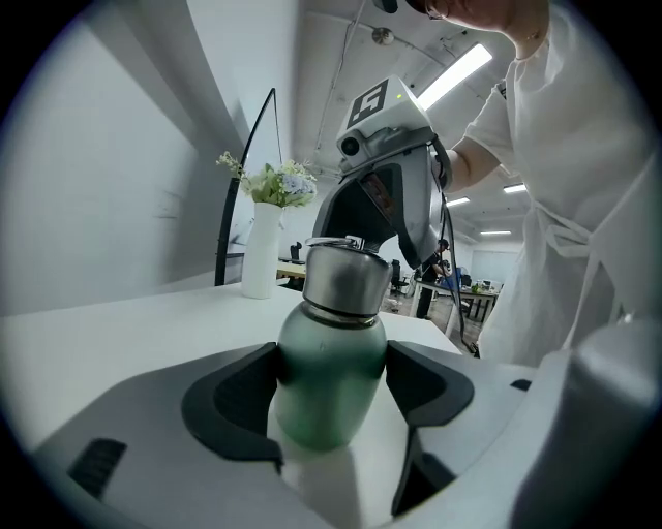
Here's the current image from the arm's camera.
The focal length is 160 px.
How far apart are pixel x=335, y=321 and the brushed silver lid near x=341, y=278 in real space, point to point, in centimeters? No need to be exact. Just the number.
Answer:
3
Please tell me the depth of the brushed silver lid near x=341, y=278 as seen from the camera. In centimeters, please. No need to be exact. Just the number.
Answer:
9
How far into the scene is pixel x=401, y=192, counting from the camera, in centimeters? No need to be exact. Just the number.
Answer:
9
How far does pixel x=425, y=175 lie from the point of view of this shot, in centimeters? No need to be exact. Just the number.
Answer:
9
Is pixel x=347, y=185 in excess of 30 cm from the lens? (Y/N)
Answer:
N
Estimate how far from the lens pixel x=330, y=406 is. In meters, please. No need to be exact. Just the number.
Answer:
0.08
